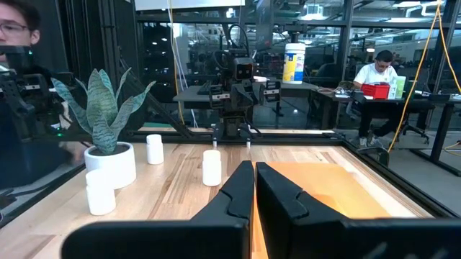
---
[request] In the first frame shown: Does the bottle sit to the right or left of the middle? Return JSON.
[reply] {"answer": "left"}
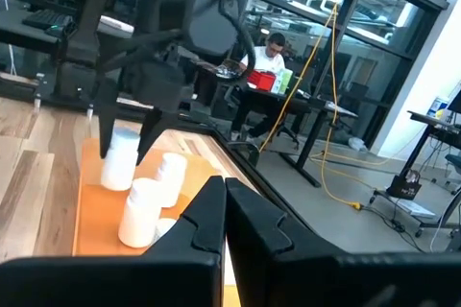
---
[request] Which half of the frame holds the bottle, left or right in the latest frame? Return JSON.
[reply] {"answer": "left"}
